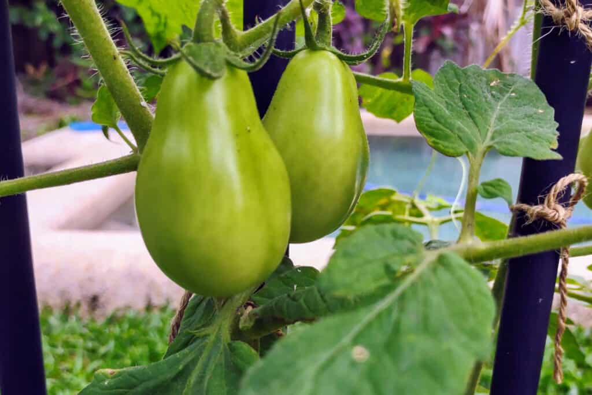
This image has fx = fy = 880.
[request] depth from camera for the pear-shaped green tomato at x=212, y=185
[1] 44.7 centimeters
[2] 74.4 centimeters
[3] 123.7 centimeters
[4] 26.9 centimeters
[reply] 4
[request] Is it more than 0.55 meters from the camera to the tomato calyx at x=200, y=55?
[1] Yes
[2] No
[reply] 2
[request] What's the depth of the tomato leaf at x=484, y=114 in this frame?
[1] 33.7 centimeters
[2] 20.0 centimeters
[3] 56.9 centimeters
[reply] 1
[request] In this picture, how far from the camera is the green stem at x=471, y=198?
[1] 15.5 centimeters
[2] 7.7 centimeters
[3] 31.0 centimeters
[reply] 3
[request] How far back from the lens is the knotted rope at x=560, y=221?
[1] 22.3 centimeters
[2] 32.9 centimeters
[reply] 2
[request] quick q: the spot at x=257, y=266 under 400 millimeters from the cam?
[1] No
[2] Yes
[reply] 2
